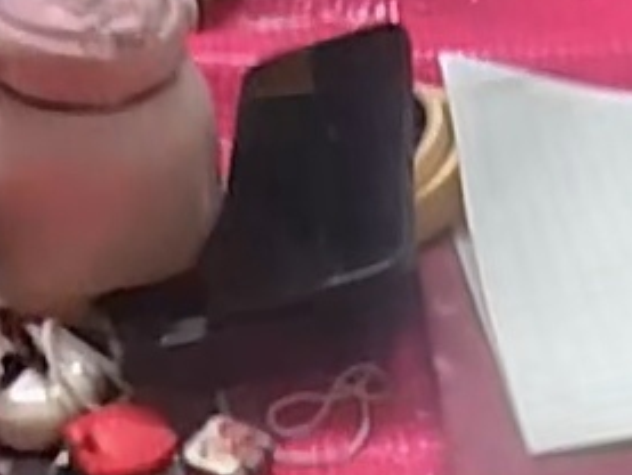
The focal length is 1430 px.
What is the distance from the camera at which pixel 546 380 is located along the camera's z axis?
50.1 cm

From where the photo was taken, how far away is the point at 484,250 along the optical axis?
1.777ft

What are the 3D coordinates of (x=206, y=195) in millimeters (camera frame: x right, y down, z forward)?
(-42, -17, 569)

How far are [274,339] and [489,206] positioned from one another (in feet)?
0.317

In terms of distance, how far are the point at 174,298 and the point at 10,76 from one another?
3.97 inches

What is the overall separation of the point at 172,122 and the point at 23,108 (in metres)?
0.052

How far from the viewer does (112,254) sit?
1.763 ft

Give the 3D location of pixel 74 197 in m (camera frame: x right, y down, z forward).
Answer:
(-0.085, -0.015, 0.529)

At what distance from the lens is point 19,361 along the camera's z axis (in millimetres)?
513

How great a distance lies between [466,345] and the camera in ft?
1.719

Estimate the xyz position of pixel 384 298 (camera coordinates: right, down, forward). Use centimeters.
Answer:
(2.7, 2.3, 55.6)

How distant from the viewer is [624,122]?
61.1cm

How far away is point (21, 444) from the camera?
50.3 centimetres

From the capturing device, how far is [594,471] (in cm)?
47.6

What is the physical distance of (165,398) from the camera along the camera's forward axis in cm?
52.1
